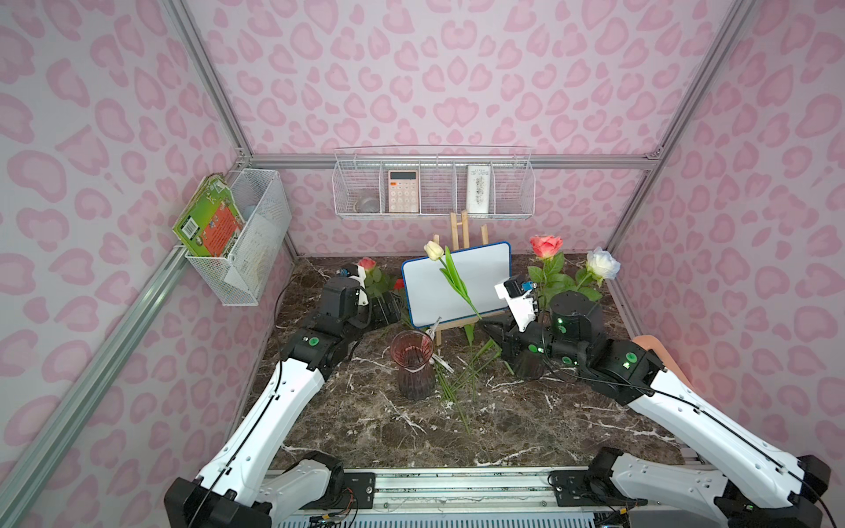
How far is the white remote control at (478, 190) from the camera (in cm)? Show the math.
Edges: (478, 165), (478, 214)
Real size ≈ 13.6 cm
Apparent size = 214 - 165 = 49 px
Focal length ≈ 330 px
Depth = focal length × real size / apparent size = 330 × 13.6 / 49 = 91.6 cm
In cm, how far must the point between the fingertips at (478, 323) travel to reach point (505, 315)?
6.5
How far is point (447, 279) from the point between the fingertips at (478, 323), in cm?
11.0
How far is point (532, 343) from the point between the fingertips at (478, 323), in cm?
12.6
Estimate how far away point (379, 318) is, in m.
0.669
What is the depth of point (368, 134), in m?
0.936
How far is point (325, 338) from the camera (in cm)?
52.7
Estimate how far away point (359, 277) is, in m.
0.689
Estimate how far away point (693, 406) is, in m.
0.431
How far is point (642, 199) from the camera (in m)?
1.054
